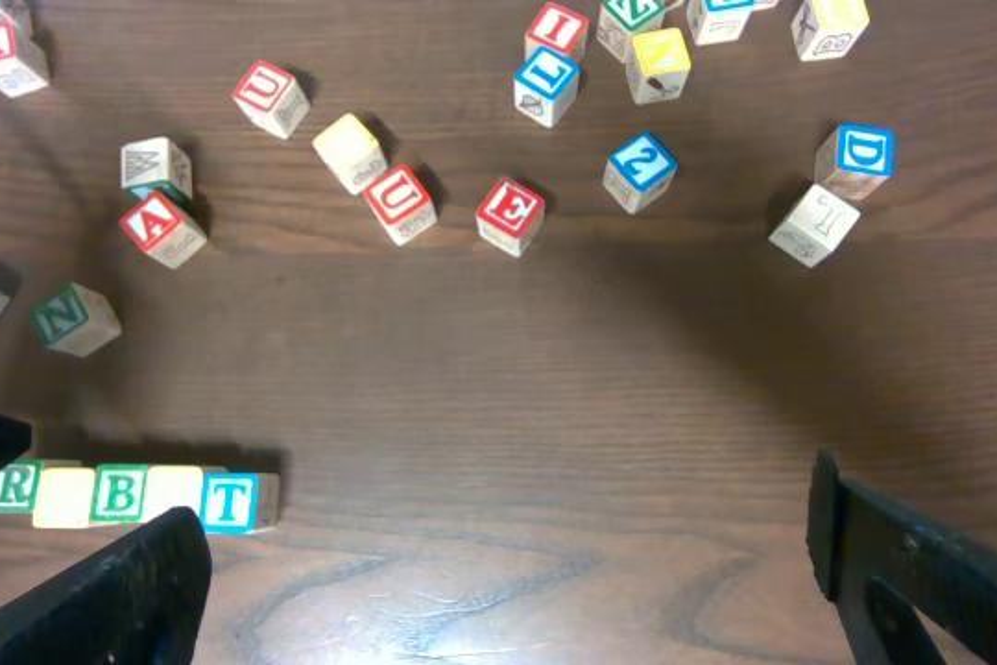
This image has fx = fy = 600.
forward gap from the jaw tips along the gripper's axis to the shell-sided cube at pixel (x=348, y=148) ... 0.298 m
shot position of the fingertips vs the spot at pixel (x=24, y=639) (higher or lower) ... higher
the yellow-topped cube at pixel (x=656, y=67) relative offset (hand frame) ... right by 0.095 m, up by 0.066 m, forward by 0.325 m
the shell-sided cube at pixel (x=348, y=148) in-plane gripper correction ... left by 0.091 m, up by 0.021 m
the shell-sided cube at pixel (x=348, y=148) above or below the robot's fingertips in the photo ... above
